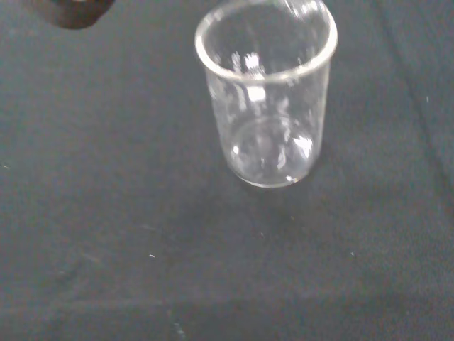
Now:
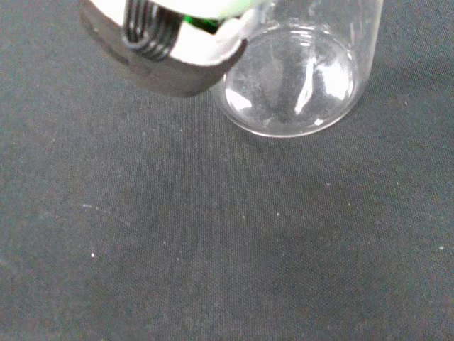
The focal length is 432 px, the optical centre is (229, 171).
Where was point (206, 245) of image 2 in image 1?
[220, 252]
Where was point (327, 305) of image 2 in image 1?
[289, 287]
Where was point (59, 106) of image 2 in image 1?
[125, 161]
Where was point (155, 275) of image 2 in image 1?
[190, 269]
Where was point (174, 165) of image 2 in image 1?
[200, 203]
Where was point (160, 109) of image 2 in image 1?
[191, 166]
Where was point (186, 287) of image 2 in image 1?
[208, 276]
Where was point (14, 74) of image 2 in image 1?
[93, 138]
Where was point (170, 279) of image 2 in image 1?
[199, 271]
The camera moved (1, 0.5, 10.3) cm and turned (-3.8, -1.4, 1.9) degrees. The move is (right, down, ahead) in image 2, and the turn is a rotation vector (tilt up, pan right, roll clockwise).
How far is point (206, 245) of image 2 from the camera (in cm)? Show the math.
Same point in image 1: (220, 252)
Lens distortion: small
Corrected for the turn = (220, 252) rotated by (3.8, 1.4, -1.9) degrees = (233, 223)
Disparity in x = 233 − 206 = 27 px
Pixels from centre = 233 − 229 = 4 px
Depth = (focal length × move right − pixels from centre × move ahead) / disparity = (432 × 1 − 4 × 10.3) / 27 = (432 − 41.2) / 27 = 390.8 / 27 = 14.5 cm
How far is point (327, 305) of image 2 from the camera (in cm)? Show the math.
Same point in image 1: (289, 287)
Lens distortion: small
Corrected for the turn = (289, 287) rotated by (3.8, 1.4, -1.9) degrees = (302, 255)
Disparity in y = 255 − 305 = -50 px
Pixels from centre = 255 − 171 = 84 px
Depth = (focal length × move down − pixels from centre × move ahead) / disparity = (432 × 0.5 − 84 × 10.3) / (-50) = (216 − 865.2) / (-50) = -649.2 / (-50) = 13.0 cm
